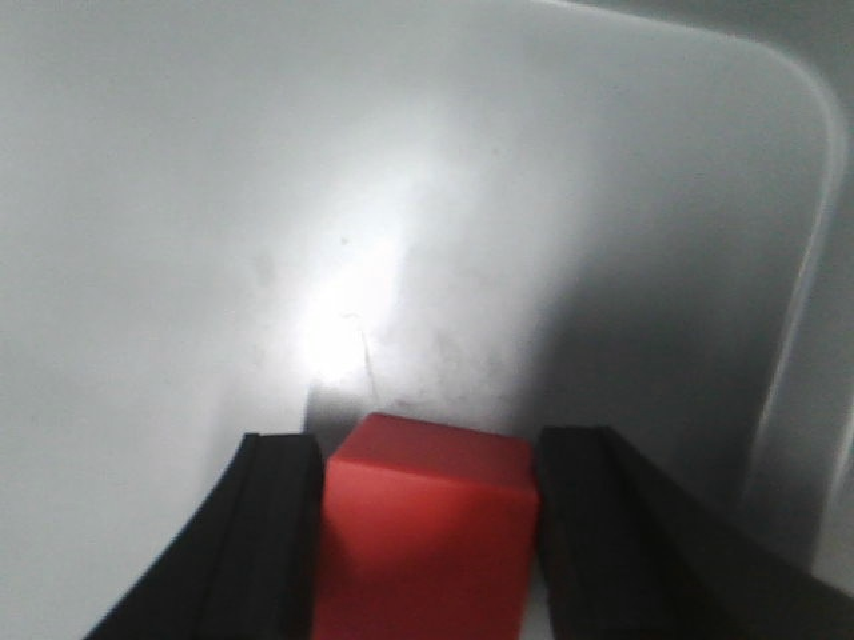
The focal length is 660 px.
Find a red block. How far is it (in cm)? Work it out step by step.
Pixel: (429, 520)
Opposite edges: (322, 525), (533, 541)
Size in pixels = sqrt((533 - 322)^2 + (541 - 525)^2) = 212 px
Real size ≈ 3.3 cm
Distance = focal length * real size / size in pixels = 660 * 3.3 / 212 = 10.3 cm
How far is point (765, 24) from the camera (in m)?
0.135
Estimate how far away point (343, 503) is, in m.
0.103
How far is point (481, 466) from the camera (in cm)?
11.5
